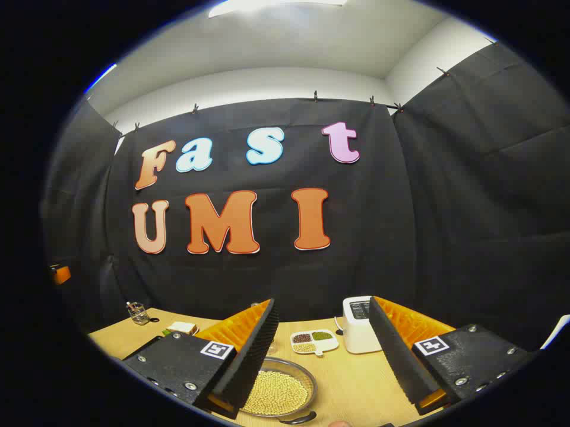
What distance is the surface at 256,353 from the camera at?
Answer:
84 mm
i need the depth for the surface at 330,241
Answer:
817 mm
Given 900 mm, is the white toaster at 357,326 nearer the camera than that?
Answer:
yes
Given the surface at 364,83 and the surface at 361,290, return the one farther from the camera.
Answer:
the surface at 364,83
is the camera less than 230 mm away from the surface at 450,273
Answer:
no
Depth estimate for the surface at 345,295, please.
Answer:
780 mm
